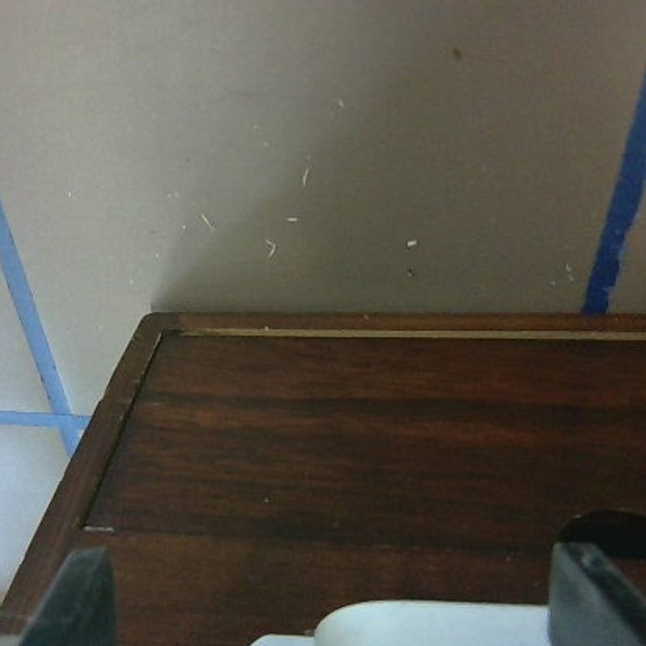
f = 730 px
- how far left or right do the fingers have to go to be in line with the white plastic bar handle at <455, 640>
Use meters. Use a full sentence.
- I need to move sideways to line up with the white plastic bar handle at <455, 640>, and the move is 0.028 metres right.
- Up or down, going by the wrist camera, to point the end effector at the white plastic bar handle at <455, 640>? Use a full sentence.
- In my own camera frame, to point at the white plastic bar handle at <455, 640> I have to go down.
